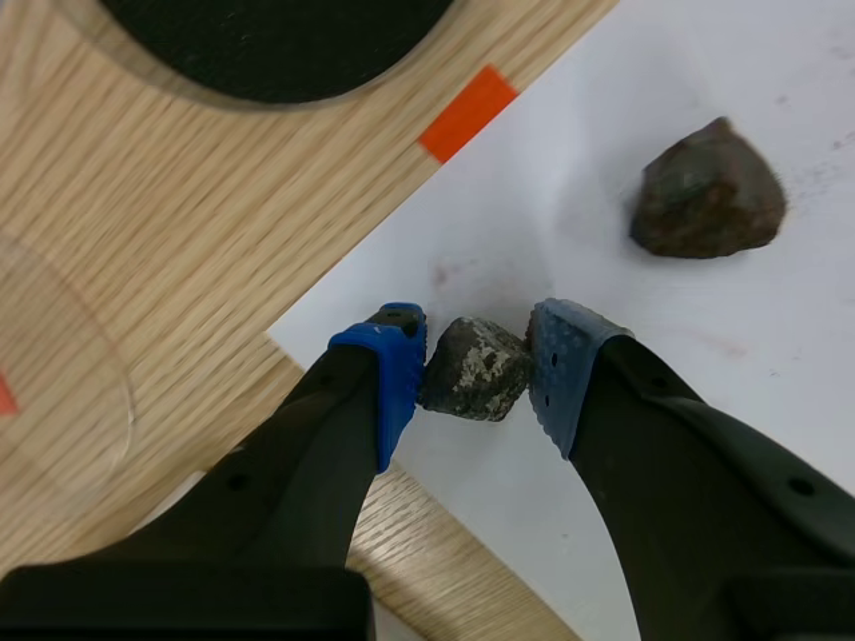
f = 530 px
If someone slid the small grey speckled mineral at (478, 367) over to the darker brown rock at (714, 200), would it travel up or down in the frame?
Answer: up
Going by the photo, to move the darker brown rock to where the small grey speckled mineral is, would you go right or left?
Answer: left
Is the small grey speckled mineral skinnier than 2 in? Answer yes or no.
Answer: yes
